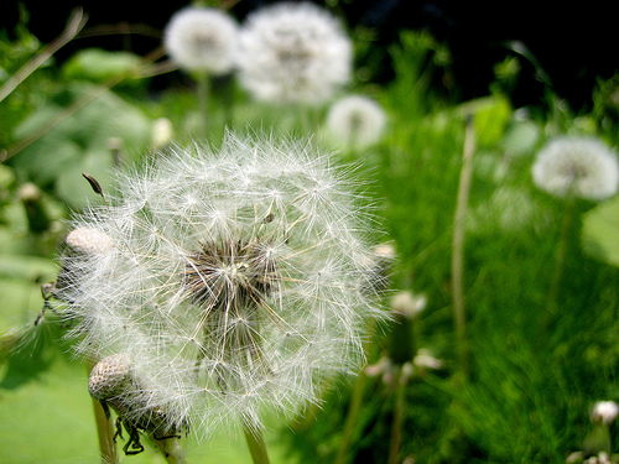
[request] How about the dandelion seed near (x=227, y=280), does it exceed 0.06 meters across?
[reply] No
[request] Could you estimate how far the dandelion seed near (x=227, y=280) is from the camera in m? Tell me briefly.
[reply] Looks like 0.098 meters.
